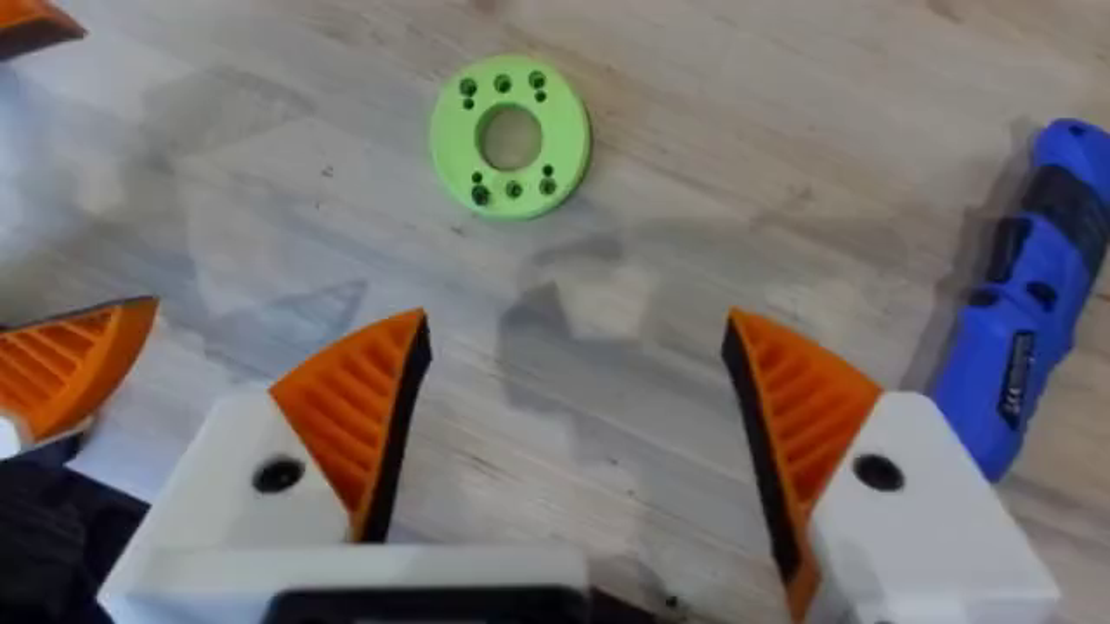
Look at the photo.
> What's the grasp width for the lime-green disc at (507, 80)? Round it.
I'd put it at 9 centimetres.
